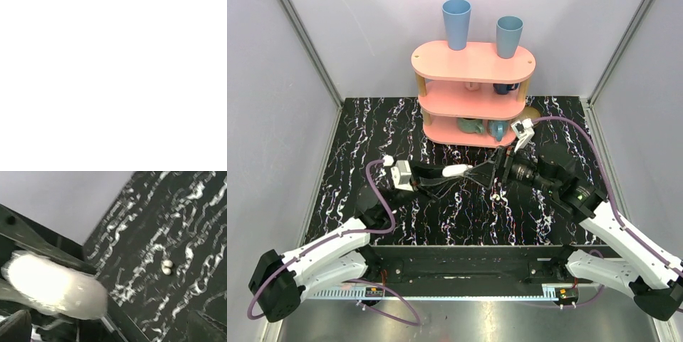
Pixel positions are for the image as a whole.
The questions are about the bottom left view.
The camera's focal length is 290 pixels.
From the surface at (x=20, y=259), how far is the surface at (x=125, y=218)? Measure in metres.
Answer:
0.570 metres
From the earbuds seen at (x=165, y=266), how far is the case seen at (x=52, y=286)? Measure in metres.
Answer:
0.435 metres
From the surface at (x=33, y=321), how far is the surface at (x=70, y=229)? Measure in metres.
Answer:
0.609 metres
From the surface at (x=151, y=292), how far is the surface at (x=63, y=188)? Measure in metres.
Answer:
0.375 metres
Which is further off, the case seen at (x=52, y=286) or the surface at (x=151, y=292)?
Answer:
the surface at (x=151, y=292)
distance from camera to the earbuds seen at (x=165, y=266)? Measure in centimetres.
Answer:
57.0 centimetres
